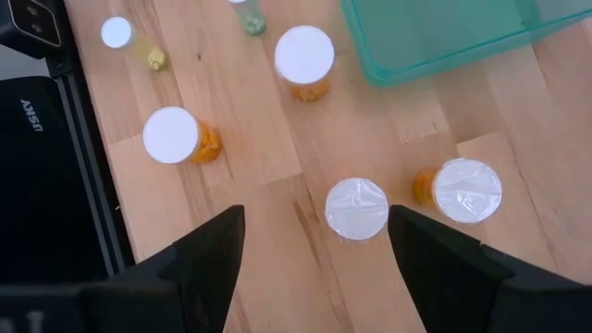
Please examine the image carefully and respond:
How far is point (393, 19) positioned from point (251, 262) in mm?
267

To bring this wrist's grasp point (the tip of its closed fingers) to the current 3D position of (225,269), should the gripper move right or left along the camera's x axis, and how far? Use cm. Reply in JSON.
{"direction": "left", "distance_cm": 3.0}

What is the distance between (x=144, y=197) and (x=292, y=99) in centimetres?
17.6

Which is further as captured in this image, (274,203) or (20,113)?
(20,113)

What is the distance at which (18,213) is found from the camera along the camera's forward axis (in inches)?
12.17

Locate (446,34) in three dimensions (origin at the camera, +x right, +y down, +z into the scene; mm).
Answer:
(140, -124, 275)

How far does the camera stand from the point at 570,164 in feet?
0.85

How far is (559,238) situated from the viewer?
0.26 m

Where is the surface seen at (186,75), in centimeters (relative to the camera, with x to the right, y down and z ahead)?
(-11.0, -9.2, 29.8)

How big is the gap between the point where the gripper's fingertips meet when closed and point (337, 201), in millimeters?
104

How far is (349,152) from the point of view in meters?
0.28

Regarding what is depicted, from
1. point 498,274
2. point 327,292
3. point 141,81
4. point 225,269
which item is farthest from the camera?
point 141,81

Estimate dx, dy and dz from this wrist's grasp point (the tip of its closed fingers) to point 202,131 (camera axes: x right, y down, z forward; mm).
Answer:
(-86, -47, 131)

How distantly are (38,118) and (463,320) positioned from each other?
403mm

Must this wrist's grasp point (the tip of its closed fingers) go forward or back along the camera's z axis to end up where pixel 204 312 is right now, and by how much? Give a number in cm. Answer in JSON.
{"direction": "back", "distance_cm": 4.1}

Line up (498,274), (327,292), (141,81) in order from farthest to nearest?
(141,81)
(327,292)
(498,274)

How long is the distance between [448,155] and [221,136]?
213 mm

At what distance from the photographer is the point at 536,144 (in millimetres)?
263

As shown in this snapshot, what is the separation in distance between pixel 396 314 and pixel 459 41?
25.7 cm

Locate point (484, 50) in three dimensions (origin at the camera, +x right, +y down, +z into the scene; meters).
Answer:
(0.146, -0.091, 0.228)

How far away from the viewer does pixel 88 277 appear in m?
0.30

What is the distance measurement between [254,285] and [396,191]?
158 millimetres

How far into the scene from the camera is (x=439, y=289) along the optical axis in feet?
0.25

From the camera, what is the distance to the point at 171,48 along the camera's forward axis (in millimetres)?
301

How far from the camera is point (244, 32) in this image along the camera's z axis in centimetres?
29.5

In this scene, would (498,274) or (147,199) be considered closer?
(498,274)
